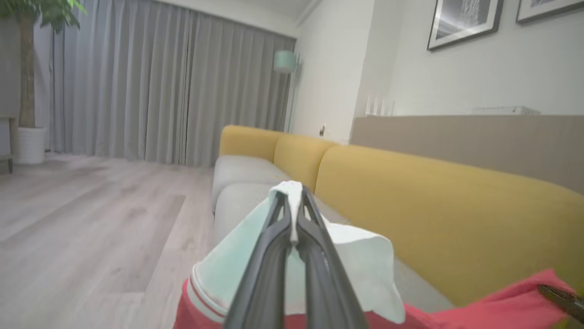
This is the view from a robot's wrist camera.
Does the yellow back cushions at (433,206) lie beyond 1.1 feet of the camera?
Answer:
yes
Tell me the distance from the viewpoint to pixel (217,31).
Answer:
9.9 feet
Estimate the camera's range to pixel (132,145).
Answer:
9.7 feet
From the camera, how far is pixel (178,75)?
Answer:
9.8 feet
